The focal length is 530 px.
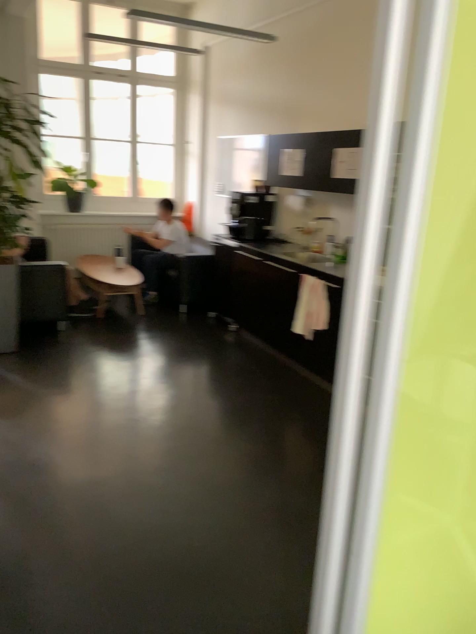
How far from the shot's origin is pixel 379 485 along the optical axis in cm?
114

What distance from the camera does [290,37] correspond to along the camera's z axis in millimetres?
4660

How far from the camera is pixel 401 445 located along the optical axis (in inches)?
47.1

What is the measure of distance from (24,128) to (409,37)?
368 cm

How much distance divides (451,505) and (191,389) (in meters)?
2.66

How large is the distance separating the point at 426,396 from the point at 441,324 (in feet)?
0.64

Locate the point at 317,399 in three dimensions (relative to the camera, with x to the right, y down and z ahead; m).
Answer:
(0.57, 0.63, 3.75)

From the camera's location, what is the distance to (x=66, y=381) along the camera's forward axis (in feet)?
12.6

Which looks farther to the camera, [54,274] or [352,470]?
[54,274]

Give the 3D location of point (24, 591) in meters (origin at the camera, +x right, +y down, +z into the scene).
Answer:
(-0.80, 1.06, 1.98)

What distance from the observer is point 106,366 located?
4160 millimetres

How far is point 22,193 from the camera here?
4.02m

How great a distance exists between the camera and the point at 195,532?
235 cm

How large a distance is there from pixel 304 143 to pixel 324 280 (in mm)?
1227

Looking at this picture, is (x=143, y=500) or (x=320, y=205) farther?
(x=320, y=205)

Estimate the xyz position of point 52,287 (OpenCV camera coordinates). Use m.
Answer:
(-1.68, -0.21, 4.78)

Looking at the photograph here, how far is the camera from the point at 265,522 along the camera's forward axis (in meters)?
2.44

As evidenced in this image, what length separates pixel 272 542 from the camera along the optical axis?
91.1 inches

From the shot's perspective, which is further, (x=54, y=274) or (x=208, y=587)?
(x=54, y=274)

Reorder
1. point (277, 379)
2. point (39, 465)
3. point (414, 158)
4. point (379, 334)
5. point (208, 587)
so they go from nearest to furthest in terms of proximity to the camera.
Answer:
point (414, 158), point (379, 334), point (208, 587), point (39, 465), point (277, 379)

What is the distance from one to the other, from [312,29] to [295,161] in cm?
108

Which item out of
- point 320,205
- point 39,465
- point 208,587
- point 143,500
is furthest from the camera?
point 320,205

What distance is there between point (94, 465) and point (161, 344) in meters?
2.01
